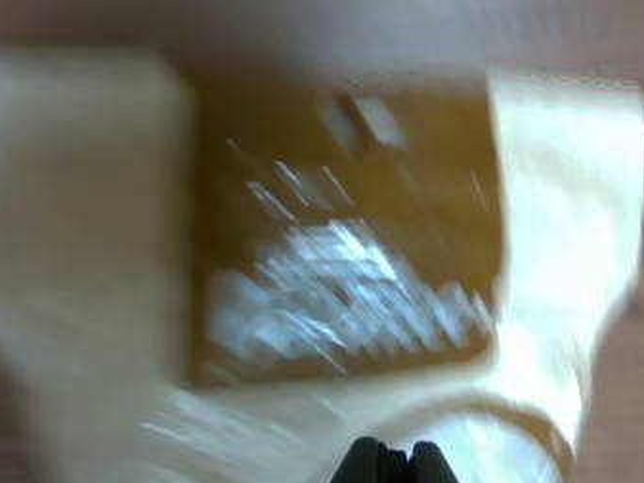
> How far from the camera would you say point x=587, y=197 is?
Around 14.1 centimetres.
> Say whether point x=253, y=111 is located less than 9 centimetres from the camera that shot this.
Nope.
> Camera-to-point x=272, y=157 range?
Around 12.6 centimetres.
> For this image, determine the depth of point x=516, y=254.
Around 13.3 centimetres.
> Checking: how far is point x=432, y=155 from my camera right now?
Around 12.8 centimetres.
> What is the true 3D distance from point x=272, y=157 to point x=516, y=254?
Around 5.6 centimetres.
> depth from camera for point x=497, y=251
Around 13.0 centimetres.
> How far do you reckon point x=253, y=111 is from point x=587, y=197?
Around 7.9 centimetres.
